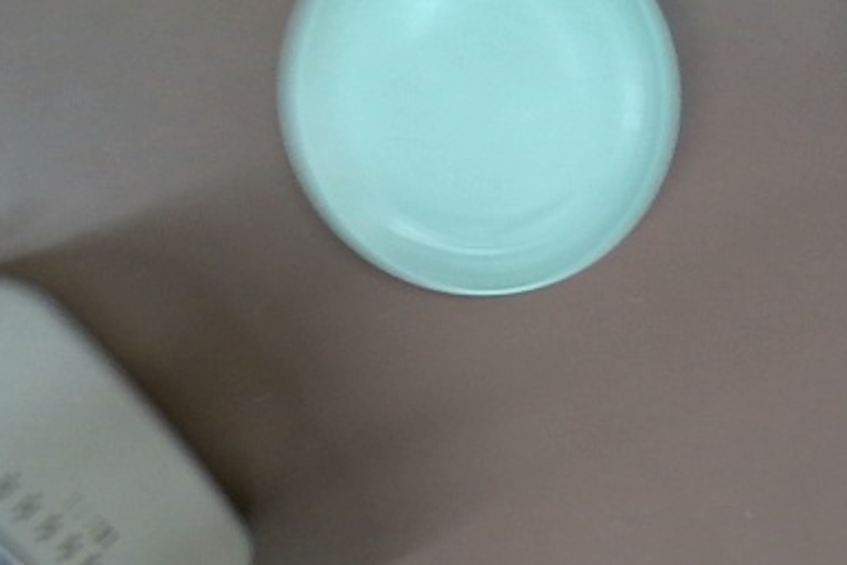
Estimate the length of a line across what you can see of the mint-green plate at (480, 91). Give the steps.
Actual span ≈ 20.4 cm
Edges: (280, 93), (678, 93)
Span in the image = 678 − 280 = 398 px
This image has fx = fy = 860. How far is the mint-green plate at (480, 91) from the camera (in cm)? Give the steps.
Depth = focal length × actual span ÷ span in the image = 860 × 20.4 ÷ 398 = 44.1 cm
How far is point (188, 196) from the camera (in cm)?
47.1
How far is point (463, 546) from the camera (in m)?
0.586
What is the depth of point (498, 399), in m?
0.539
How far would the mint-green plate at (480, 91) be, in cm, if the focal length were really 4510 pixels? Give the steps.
Depth = focal length × actual span ÷ span in the image = 4510 × 20.4 ÷ 398 = 231.2 cm
